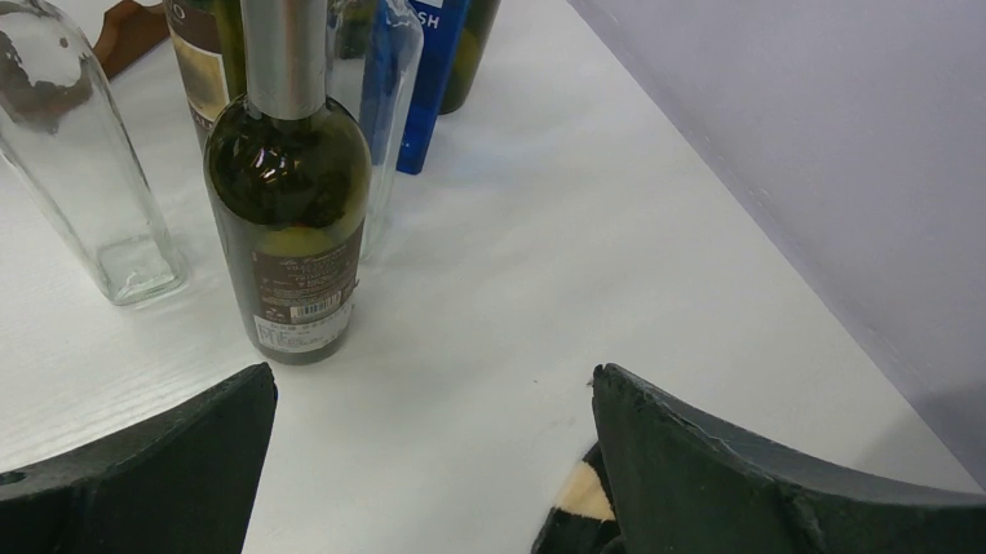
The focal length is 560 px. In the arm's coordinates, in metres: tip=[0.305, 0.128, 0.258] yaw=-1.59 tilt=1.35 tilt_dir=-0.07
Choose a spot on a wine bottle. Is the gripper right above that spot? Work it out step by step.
Wine bottle: at (286, 149)
Going straight down, the gripper lands at: (349, 499)
Offset right in the picture ≈ -0.051 m
Offset up in the picture ≈ 0.104 m
Picture right, in the arm's axes = (cos(yaw), sin(yaw)) = (cos(-1.59), sin(-1.59)) = (-0.019, -1.000)
Picture up, in the arm's axes = (-sin(yaw), cos(yaw)) = (1.000, -0.019)
Move = offset right × picture right + offset up × picture up = -0.051 × (-0.019, -1.000) + 0.104 × (1.000, -0.019) = (0.105, 0.049) m
Target = tip + move = (0.305, 0.128) + (0.105, 0.049) = (0.410, 0.177) m
Length of the move = √(0.105² + 0.049²) = 0.116 m
Lined up (within 0.02 m)? 0.116 ≥ 0.02, so no
